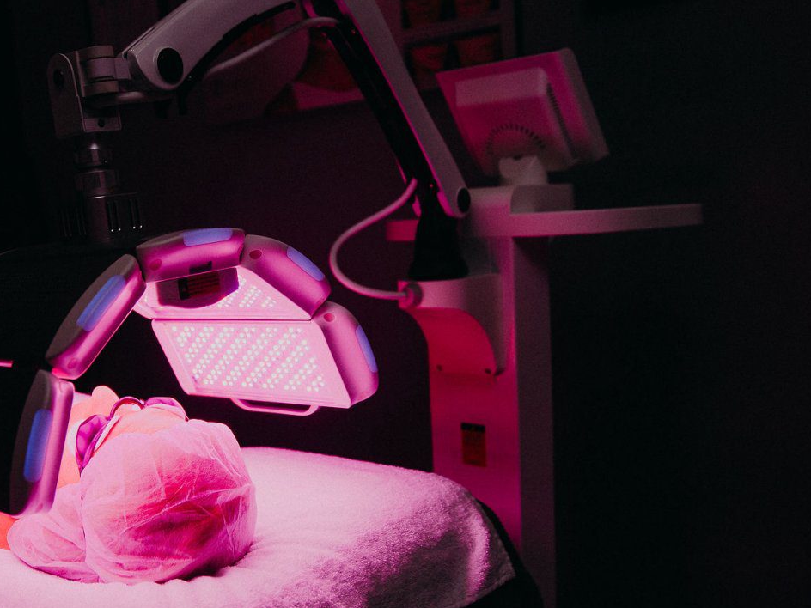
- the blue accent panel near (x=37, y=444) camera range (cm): 122.0
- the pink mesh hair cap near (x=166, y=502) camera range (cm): 149.2
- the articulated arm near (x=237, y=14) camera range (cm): 140.4
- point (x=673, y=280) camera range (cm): 211.4
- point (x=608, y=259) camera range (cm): 219.2
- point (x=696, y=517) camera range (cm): 216.4
